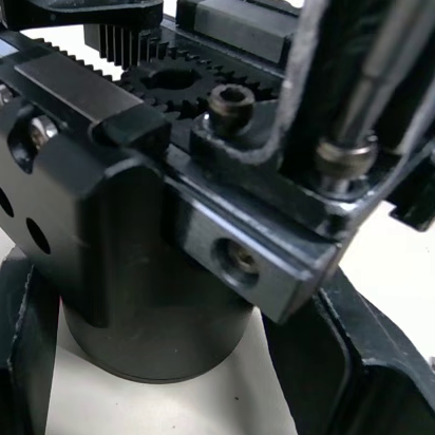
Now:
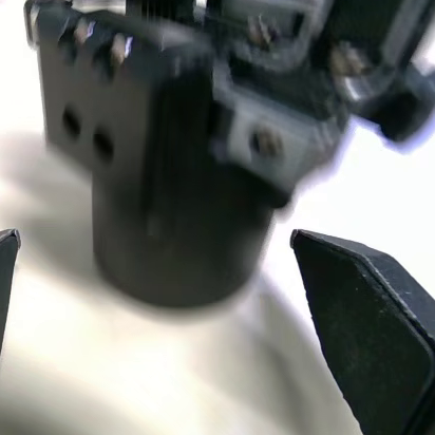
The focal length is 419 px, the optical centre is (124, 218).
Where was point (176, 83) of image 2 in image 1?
moved
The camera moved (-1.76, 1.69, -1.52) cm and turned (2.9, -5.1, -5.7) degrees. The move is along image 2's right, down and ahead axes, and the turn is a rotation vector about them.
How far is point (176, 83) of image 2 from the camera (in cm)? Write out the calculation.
In image 1: it moved, so can't triangulate
Depth by eye ≈ 6.2 cm
